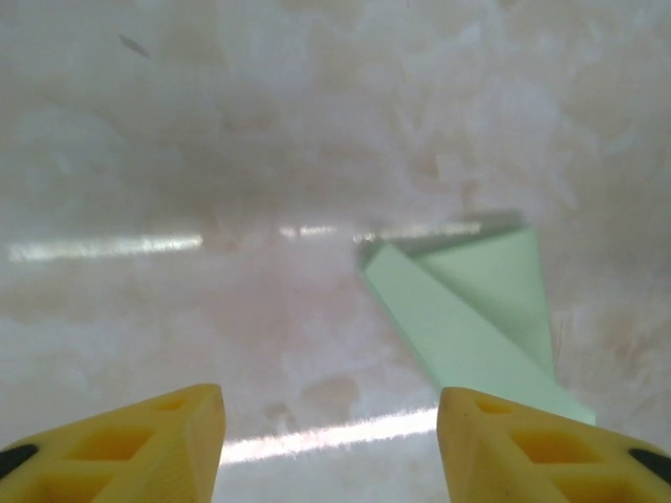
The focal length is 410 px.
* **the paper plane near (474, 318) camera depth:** 17.5 cm
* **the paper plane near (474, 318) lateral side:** right
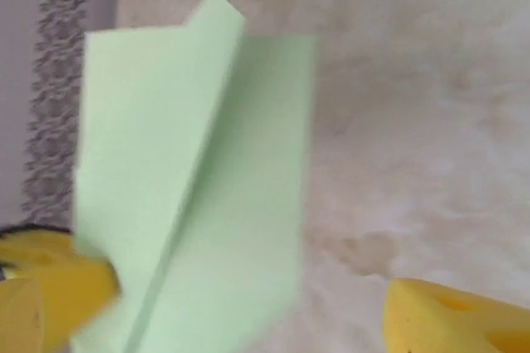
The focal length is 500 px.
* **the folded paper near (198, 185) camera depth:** 17.3 cm
